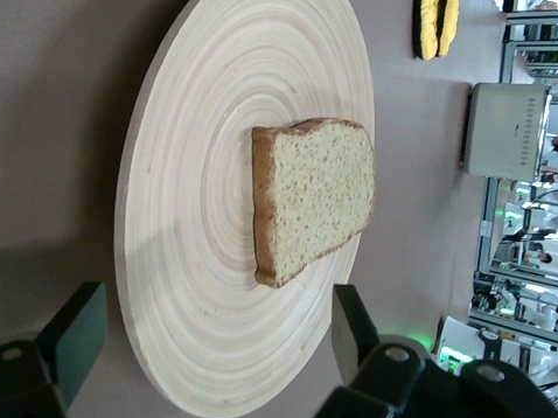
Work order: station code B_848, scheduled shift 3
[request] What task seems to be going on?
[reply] Picking up or placing a slice of bread
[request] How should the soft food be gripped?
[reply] Gently, to avoid squashing it
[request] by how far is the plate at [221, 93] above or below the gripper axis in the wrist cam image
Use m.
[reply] 0.083m up.
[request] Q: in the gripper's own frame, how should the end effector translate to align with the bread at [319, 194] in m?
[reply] 0.068m to the right; 0.006m up.
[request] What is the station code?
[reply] B_848
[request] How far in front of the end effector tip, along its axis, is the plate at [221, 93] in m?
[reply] Approx. 0.120m.
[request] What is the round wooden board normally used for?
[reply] It is normally used for serving or holding food.
